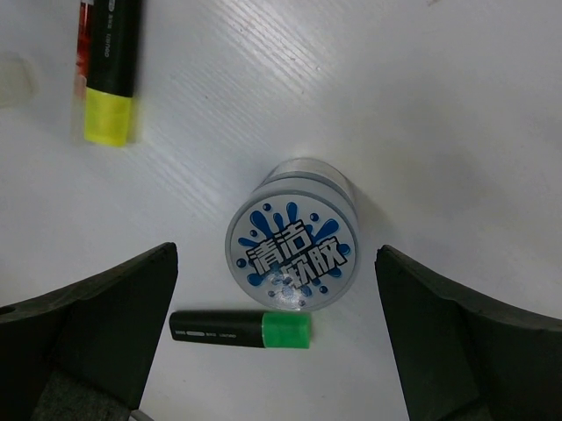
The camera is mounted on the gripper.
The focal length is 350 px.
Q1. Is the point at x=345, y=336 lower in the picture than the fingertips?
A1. Yes

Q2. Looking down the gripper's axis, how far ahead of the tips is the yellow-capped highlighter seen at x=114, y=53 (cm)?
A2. Approximately 11.1cm

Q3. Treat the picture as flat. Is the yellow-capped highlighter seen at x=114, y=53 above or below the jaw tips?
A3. Above

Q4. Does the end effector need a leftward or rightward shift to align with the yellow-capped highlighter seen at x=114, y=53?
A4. Left

